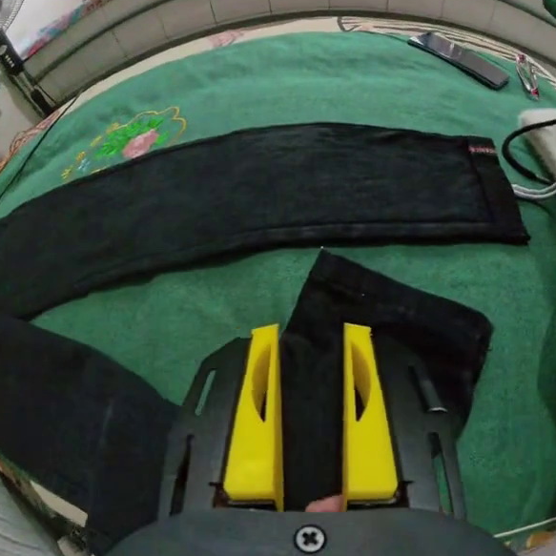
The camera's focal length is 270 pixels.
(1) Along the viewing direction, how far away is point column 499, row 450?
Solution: 12.0 cm
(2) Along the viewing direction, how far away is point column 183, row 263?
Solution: 23.7 cm
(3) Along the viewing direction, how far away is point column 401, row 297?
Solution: 17.9 cm
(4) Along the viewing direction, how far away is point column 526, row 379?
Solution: 13.7 cm
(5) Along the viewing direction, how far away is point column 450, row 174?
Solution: 22.3 cm
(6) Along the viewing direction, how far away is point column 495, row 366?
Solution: 14.8 cm
